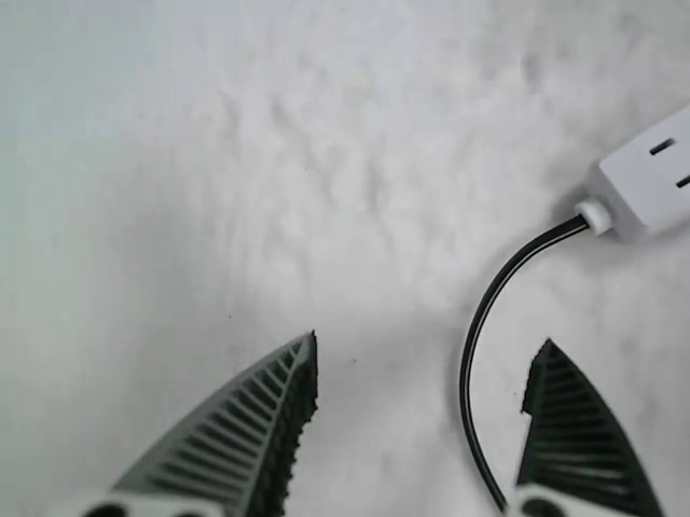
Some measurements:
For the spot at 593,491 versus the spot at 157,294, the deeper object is the spot at 157,294.
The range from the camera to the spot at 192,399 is 16 cm.
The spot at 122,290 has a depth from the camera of 17 cm.
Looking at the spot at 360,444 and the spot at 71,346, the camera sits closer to the spot at 360,444.
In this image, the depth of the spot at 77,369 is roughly 17 cm.
